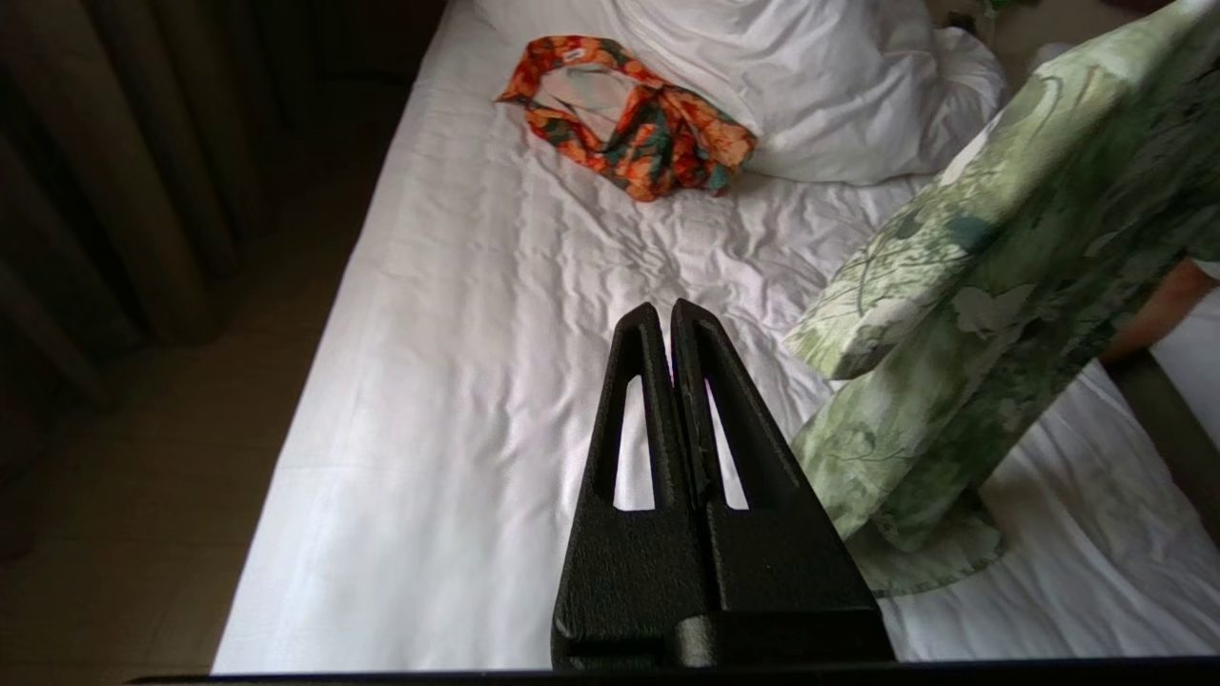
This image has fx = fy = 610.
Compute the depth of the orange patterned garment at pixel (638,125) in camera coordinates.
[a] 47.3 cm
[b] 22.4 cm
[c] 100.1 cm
c
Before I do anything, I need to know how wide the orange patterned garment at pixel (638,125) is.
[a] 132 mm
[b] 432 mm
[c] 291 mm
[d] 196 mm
d
